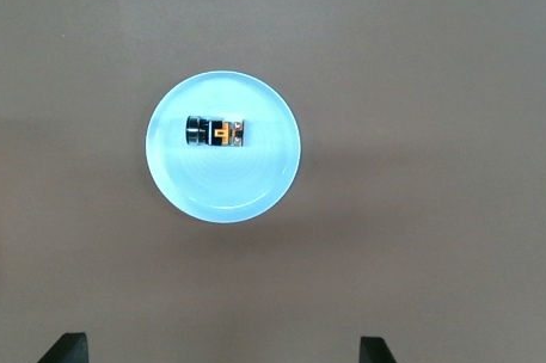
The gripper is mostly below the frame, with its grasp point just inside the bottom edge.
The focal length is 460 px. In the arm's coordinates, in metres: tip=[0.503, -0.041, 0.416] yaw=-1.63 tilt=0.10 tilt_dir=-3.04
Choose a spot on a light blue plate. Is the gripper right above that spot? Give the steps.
Light blue plate: pixel (225, 184)
Where the gripper would land: (240, 157)
Error right in the picture ≈ -0.020 m
Error up in the picture ≈ -0.033 m
Picture right, in the arm's axes = (cos(yaw), sin(yaw)) = (cos(-1.63), sin(-1.63)) = (-0.059, -0.998)
Picture up, in the arm's axes = (-sin(yaw), cos(yaw)) = (0.998, -0.059)
Move = error right · picture right + error up · picture up = -0.020 · (-0.059, -0.998) + (-0.033) · (0.998, -0.059) = (-0.032, 0.022) m
Goal = tip + move = (0.503, -0.041) + (-0.032, 0.022) = (0.471, -0.019) m
Length of the move = √((-0.032)² + 0.022²) = 0.039 m
Lined up (within 0.02 m)? 0.039 ≥ 0.02, so no
